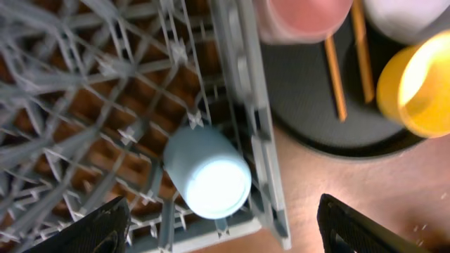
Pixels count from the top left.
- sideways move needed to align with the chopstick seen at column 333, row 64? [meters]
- 0.135 meters to the right.
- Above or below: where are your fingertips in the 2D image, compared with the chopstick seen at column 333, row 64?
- Below.
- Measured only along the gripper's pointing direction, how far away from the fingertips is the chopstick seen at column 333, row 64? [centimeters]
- 21.8 centimeters.
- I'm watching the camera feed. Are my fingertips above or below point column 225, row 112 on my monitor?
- Below.
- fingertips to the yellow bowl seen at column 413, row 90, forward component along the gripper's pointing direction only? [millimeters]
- 234 millimeters.
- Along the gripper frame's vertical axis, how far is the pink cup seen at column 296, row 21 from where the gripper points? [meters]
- 0.068 meters up.
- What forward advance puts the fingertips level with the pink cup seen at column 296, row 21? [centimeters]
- 13.3 centimeters.
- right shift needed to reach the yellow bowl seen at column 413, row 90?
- Yes.
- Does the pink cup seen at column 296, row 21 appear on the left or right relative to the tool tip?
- Right.
